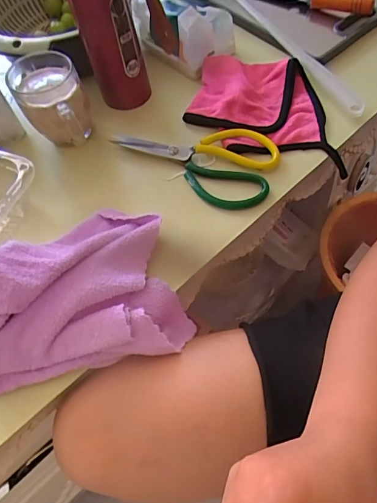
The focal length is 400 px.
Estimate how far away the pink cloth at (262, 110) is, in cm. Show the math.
Edge pixels: (183, 119), (341, 158)
Real size ≈ 21.9 cm
Size in the image = sqrt((341 - 183)^2 + (158 - 119)^2) = 163 px
Depth = focal length * real size / size in the image = 400 * 21.9 / 163 = 53.7 cm
